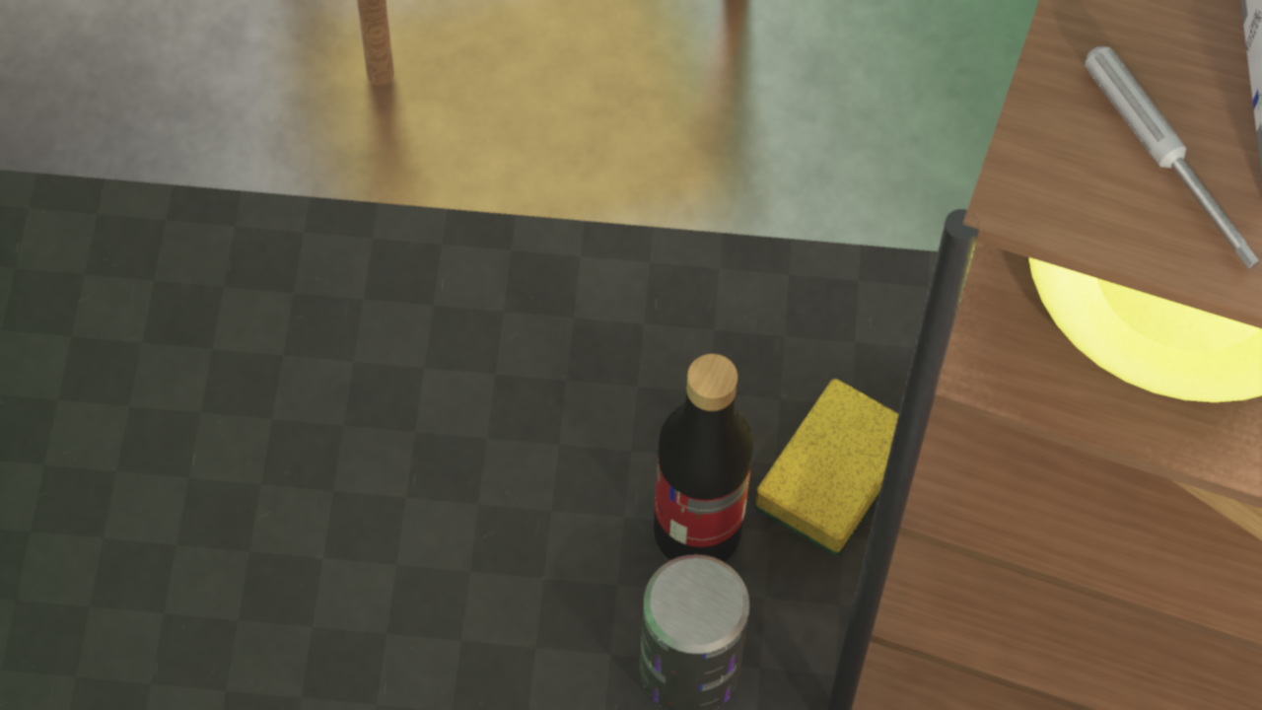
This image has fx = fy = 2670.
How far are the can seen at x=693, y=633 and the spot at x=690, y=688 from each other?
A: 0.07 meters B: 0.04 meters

A

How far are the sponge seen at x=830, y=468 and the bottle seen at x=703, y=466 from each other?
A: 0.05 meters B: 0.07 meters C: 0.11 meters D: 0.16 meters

D

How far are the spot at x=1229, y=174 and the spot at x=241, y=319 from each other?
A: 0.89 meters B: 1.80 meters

A

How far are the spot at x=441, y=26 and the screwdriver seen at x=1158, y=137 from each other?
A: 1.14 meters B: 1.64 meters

B

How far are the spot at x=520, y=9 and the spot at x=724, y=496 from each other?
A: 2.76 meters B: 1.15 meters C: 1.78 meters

B

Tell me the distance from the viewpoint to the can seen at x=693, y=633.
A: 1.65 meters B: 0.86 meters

A

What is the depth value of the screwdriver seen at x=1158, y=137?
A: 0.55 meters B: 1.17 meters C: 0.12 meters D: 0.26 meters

B

